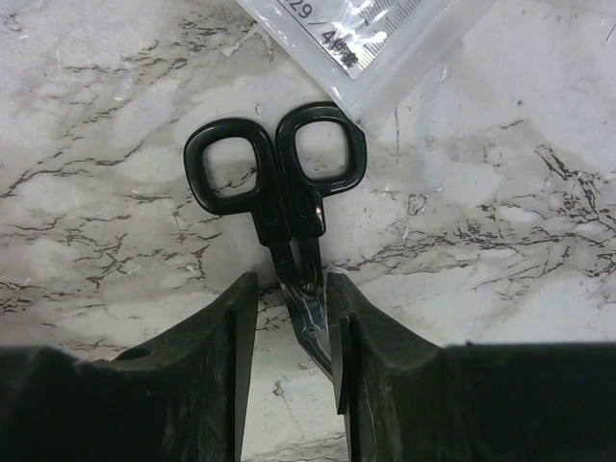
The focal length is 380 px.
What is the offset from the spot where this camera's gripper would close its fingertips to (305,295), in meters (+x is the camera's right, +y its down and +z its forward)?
(0.005, 0.007, 0.005)

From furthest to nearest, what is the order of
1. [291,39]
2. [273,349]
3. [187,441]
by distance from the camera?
1. [273,349]
2. [291,39]
3. [187,441]

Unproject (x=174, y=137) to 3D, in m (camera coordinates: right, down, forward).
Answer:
(-0.046, -0.032, 0.127)

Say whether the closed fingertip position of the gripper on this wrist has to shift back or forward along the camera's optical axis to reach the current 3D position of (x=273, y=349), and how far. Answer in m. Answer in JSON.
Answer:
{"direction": "forward", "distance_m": 0.018}

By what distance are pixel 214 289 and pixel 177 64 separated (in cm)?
8.3

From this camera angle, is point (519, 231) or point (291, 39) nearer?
point (291, 39)

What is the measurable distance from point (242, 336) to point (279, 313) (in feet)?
0.173

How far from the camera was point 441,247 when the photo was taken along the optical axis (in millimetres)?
156

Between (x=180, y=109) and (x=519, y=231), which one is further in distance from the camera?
(x=519, y=231)

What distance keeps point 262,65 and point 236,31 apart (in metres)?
0.013

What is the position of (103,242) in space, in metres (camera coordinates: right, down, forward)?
(-0.076, 0.003, 0.139)

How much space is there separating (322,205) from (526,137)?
0.081 meters

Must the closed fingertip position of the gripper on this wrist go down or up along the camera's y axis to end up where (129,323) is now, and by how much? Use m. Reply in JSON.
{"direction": "down", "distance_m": 0.019}

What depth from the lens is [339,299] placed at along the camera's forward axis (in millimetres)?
111

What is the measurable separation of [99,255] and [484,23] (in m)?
0.158

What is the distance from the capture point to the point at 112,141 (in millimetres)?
126

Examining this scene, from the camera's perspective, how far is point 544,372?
3.3 cm

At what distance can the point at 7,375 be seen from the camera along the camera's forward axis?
32mm

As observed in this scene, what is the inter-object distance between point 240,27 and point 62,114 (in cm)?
6.4

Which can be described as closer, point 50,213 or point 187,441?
point 187,441

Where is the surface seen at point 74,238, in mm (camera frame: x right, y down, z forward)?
(-86, 2, 137)

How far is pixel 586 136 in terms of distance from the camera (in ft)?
0.471

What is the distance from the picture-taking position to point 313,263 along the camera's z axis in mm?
150

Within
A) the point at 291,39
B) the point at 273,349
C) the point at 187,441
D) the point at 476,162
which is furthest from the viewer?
the point at 273,349

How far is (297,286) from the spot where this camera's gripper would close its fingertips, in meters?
0.005

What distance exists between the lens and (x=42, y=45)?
11.2cm

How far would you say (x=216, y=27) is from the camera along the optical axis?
0.379 feet
